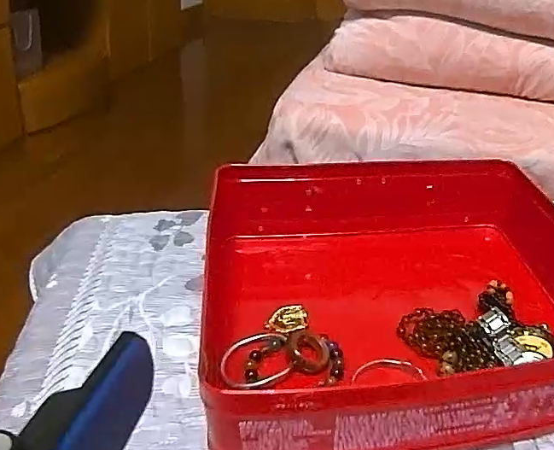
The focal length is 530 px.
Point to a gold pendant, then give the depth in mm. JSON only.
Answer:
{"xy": [292, 315], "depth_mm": 340}

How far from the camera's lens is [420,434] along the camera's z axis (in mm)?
236

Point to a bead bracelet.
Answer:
(277, 356)

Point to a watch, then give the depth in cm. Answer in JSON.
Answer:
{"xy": [533, 344], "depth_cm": 28.8}

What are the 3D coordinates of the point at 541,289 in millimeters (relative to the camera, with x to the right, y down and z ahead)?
(201, 53, 365)

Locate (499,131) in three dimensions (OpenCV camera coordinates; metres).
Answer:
(0.366, -0.152, 0.802)

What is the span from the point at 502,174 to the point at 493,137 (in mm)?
426

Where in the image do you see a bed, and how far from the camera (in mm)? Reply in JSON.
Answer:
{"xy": [495, 125], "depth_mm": 820}

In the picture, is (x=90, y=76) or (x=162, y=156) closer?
(x=162, y=156)

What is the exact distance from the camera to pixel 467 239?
42.8 cm

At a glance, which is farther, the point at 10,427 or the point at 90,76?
the point at 90,76

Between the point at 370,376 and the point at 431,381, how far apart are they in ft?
0.295

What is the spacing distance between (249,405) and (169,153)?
1615 mm

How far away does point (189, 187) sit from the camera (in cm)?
156.4

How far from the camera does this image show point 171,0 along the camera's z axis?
8.541 ft

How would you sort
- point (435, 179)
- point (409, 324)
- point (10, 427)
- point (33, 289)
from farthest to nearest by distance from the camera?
point (33, 289), point (435, 179), point (409, 324), point (10, 427)

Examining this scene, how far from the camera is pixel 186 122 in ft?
6.529

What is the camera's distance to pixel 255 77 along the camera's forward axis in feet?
8.220

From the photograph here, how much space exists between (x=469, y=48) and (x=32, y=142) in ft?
5.155

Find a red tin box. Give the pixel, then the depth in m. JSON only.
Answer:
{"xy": [410, 194], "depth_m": 0.422}

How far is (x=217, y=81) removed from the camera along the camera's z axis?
2449mm

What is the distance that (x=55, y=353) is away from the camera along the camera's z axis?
316mm
